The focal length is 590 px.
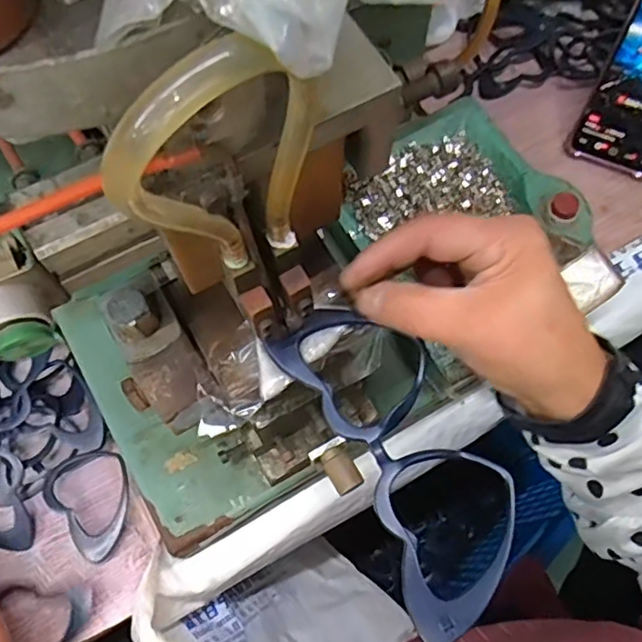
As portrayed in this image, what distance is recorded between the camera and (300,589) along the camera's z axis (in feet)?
2.01

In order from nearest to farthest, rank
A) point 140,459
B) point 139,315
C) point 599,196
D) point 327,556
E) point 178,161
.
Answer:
point 178,161 < point 139,315 < point 140,459 < point 599,196 < point 327,556

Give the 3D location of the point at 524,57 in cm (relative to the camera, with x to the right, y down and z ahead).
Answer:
(20.1, -25.8, 59.2)

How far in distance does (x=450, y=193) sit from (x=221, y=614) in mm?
381

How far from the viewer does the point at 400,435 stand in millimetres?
447

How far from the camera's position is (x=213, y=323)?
0.28m

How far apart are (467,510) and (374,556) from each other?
0.18 metres

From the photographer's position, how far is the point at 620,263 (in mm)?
496

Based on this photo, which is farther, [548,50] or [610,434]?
[548,50]

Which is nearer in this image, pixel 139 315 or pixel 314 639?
pixel 139 315

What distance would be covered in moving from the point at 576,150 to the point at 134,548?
492mm

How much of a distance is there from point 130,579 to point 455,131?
0.41m

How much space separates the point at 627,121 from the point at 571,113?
2.59 inches

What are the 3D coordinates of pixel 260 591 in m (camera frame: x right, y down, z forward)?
(-0.060, 0.269, 0.574)

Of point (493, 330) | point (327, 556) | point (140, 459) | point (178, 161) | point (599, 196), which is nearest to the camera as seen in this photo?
point (178, 161)

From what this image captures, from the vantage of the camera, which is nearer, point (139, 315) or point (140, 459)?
point (139, 315)

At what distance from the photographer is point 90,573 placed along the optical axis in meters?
0.40

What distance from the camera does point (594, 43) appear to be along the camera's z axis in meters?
0.57

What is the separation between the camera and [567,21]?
0.60 m

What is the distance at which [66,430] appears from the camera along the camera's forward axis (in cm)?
43.6

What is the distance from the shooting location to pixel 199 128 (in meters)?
0.17

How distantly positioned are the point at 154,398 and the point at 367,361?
102mm

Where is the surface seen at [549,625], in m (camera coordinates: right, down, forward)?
(0.130, 0.173, 0.322)
